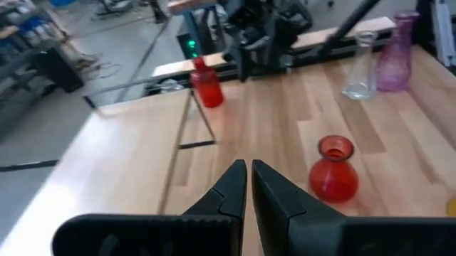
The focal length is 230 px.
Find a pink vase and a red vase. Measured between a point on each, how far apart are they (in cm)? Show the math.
Pink vase: at (393, 70), depth ≈ 45.3 cm
Red vase: at (333, 177), depth ≈ 31.2 cm
Difference in the image plane ≈ 26.1 cm
Depth difference = 45.3 - 31.2 = 14.1 cm
Distance = sqrt(difference in the image plane^2 + depth difference^2) = sqrt(26.1^2 + 14.1^2) = 29.7 cm
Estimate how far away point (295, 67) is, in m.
0.627
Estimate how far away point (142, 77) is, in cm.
282.0
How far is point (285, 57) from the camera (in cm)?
62.3
